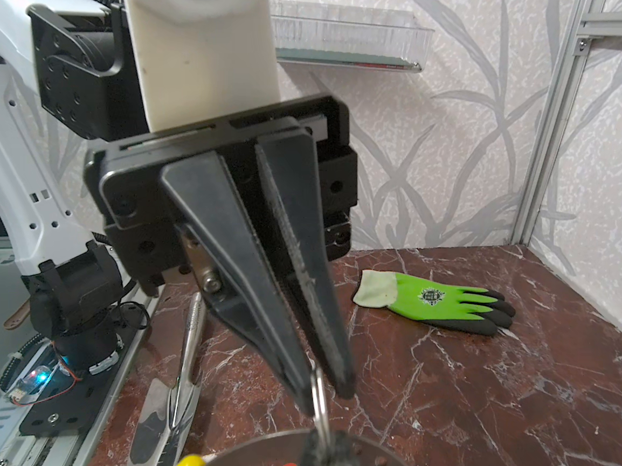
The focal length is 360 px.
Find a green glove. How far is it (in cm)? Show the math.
Pixel: (445, 306)
Edges: (358, 288), (512, 317)
Size in pixels = sqrt((512 - 358)^2 + (317 - 288)^2) = 157 px
Actual size: about 23.5 cm
Distance from the camera = focal length * actual size / size in pixels = 360 * 23.5 / 157 = 53.9 cm
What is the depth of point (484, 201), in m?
0.78
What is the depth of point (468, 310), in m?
0.55
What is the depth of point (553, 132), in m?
0.70
